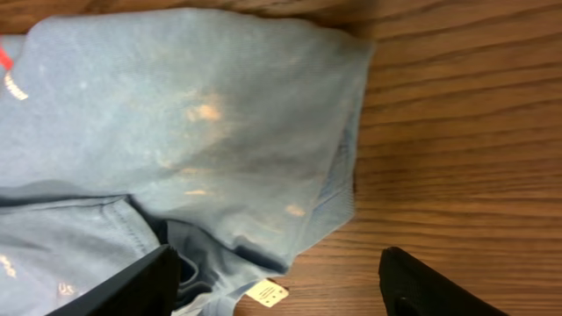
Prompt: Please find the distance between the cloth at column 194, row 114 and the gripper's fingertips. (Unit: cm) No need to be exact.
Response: 8

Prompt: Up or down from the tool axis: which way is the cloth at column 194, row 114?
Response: up

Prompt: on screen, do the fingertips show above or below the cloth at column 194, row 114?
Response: below

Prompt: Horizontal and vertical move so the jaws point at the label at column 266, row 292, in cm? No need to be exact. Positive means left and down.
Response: [1, 11]

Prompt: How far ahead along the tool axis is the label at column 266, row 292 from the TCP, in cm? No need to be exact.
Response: 8

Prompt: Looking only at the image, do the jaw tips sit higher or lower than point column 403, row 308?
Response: higher

